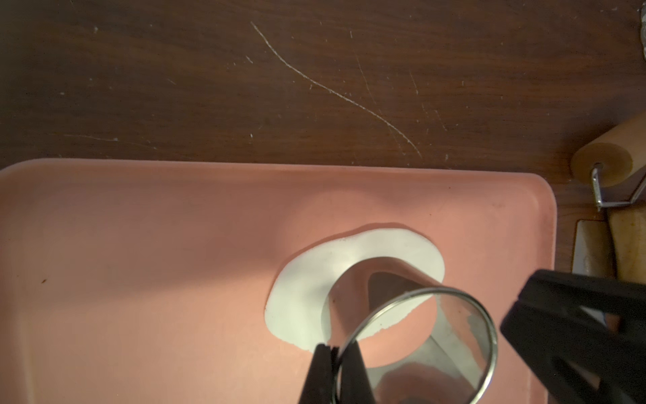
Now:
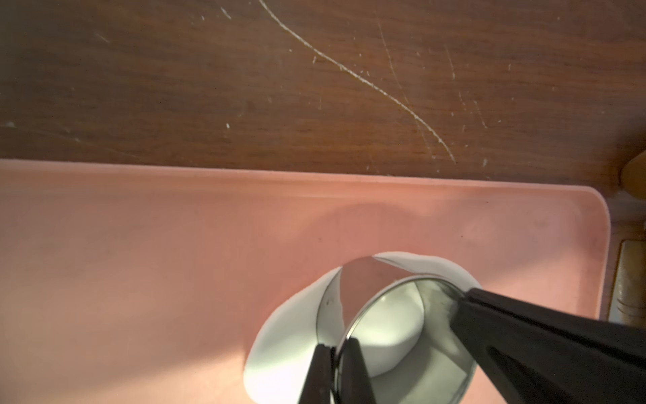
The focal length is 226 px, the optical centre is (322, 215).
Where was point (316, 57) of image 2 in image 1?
[312, 85]
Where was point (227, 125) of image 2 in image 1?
[251, 135]
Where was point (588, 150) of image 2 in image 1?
[536, 145]
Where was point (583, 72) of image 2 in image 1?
[527, 83]
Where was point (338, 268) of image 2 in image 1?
[332, 237]
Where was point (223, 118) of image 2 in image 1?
[248, 130]
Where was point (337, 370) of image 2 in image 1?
on the gripper
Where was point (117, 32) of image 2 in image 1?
[180, 77]
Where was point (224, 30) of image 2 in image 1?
[248, 71]
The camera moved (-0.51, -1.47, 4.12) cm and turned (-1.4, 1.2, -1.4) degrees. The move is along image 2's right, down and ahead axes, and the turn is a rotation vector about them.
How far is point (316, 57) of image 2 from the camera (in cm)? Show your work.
Match in image 1: (312, 85)
Lens distortion: small, but non-square pixels can throw off triangulation
Estimated depth ≈ 11.0 cm
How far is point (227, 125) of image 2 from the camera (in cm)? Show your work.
Match in image 1: (251, 135)
Lens distortion: small
Without the rotation = (251, 135) rotated by (1.4, -1.2, 1.4) degrees = (247, 126)
Parallax in x = 247 - 227 = 20 px
Pixels from centre = 247 - 322 = -75 px
Depth = (focal length · move right - pixels from centre · move ahead) / parallax = (226 · (-0.51) - (-75) · 4.12) / 20 = (-115.26 - (-309)) / 20 = 193.74 / 20 = 9.7 cm
